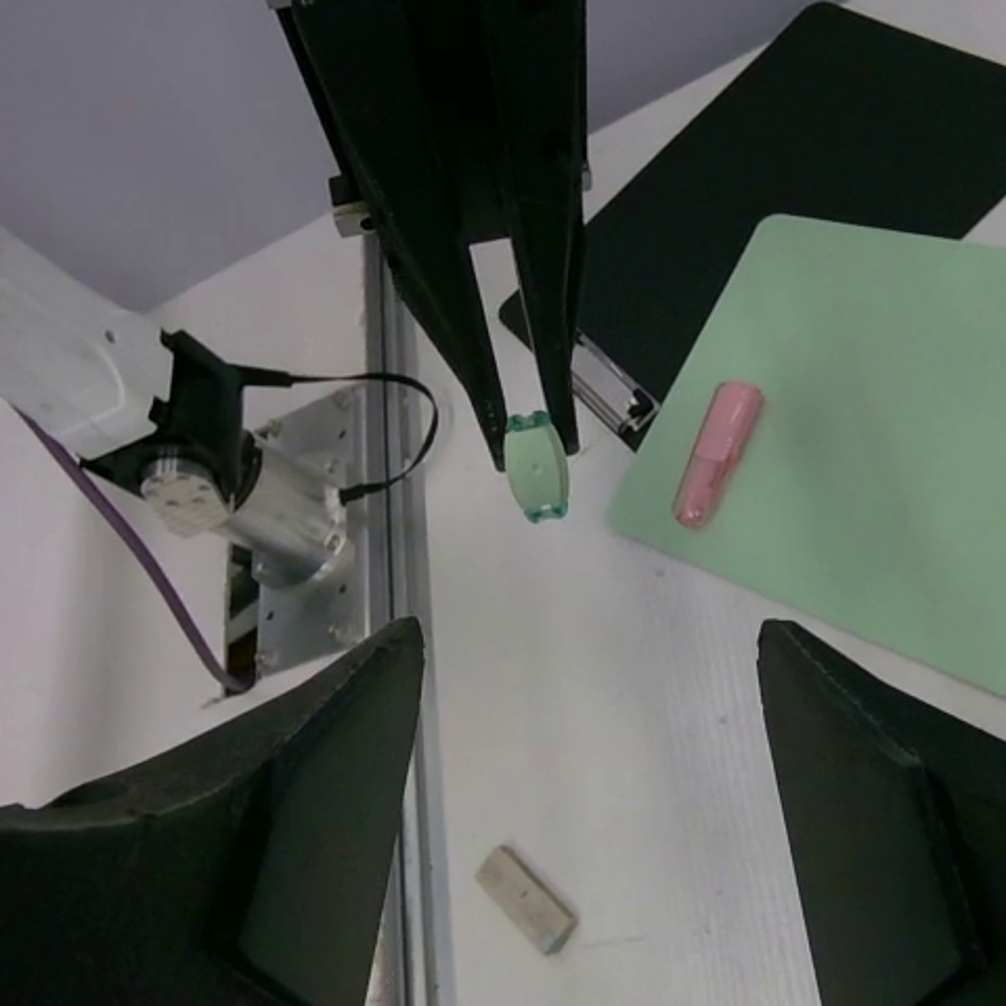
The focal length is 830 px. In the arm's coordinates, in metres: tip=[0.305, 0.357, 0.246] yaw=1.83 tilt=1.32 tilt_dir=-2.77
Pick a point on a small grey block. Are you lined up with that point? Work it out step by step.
Small grey block: at (527, 898)
Spot straight below the gripper: (839, 797)
Gap right in the picture ≈ -0.152 m
Gap up in the picture ≈ -0.038 m
Picture right, in the arm's axes = (cos(yaw), sin(yaw)) = (cos(1.83), sin(1.83)) = (-0.256, 0.967)
Picture up, in the arm's axes = (-sin(yaw), cos(yaw)) = (-0.967, -0.256)
Move = gap right · picture right + gap up · picture up = -0.152 · (-0.256, 0.967) + (-0.038) · (-0.967, -0.256) = (0.076, -0.137) m
Goal = tip + move = (0.305, 0.357) + (0.076, -0.137) = (0.381, 0.220) m
Length of the move = √(0.076² + (-0.137)²) = 0.157 m
Lined up (within 0.02 m)? 0.157 ≥ 0.02, so no
